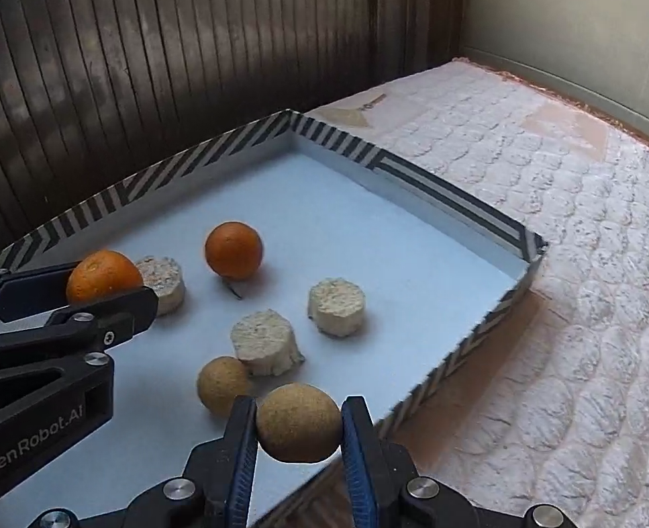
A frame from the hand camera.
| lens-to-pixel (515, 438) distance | 16 cm |
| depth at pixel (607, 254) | 26 cm |
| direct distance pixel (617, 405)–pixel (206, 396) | 21 cm |
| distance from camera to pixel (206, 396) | 16 cm |
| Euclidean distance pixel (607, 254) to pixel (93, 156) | 47 cm |
